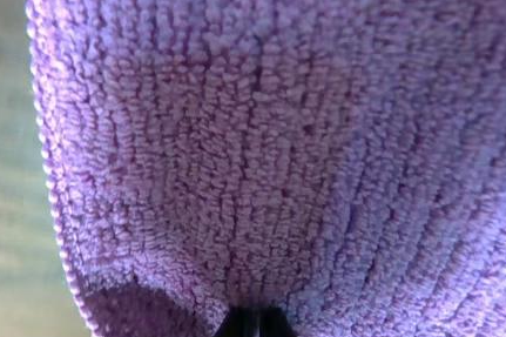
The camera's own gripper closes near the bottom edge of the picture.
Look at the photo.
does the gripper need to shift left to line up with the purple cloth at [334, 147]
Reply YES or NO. NO
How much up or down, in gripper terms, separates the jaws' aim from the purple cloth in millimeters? up: 50 millimetres
